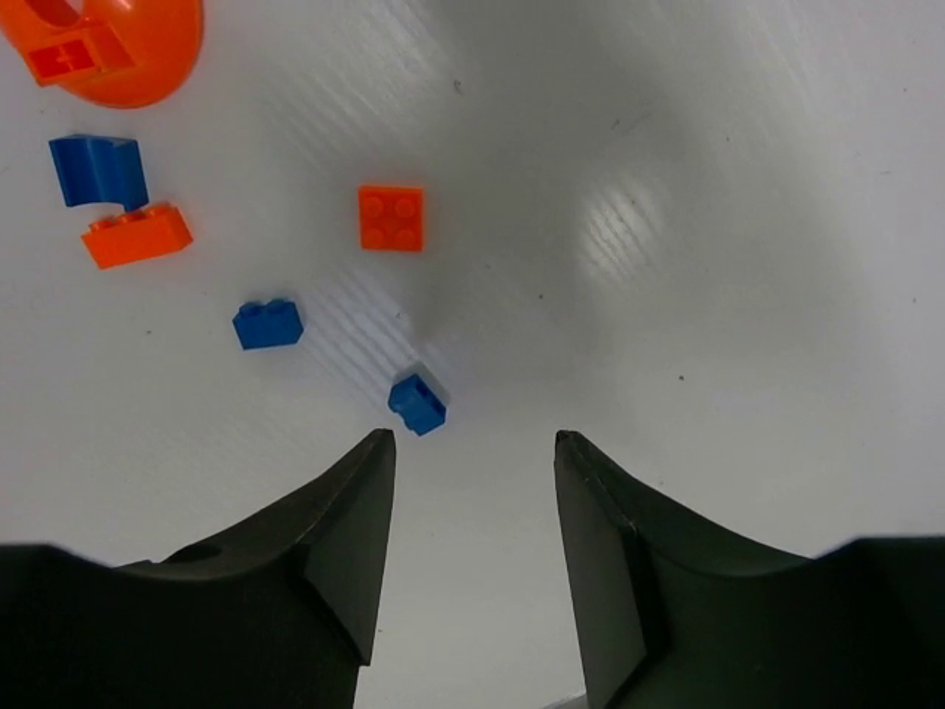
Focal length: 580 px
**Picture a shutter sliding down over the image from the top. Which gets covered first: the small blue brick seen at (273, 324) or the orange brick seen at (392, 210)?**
The orange brick.

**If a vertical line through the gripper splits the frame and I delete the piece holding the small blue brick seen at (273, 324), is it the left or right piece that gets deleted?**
Left.

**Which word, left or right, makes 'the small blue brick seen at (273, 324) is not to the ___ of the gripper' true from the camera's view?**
Right.

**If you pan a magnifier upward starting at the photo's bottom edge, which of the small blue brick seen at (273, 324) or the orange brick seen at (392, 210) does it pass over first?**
The small blue brick.

